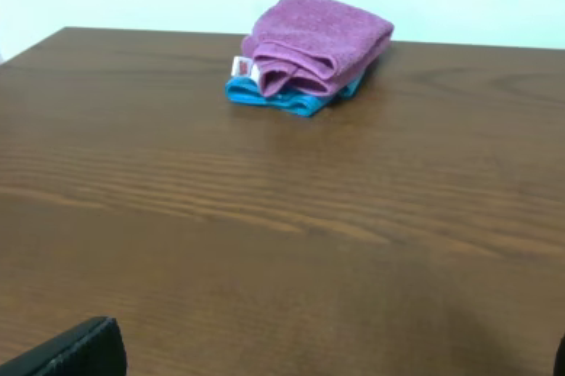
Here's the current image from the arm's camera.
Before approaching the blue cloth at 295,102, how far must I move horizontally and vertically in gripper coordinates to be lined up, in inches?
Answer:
1.6 in left / 2.6 in down.
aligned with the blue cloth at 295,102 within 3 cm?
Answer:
No.
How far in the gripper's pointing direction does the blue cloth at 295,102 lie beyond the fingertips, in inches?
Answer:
About 14.8 in.
